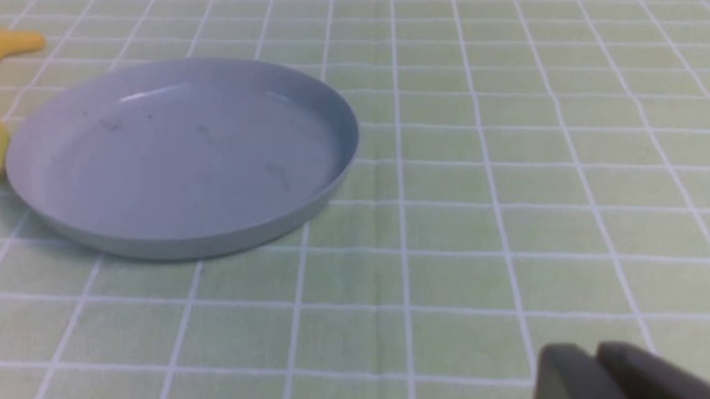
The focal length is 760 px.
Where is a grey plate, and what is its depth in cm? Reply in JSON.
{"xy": [189, 158], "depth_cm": 42.7}
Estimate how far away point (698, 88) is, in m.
0.493
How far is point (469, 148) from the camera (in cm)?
43.8
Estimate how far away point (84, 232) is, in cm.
35.5
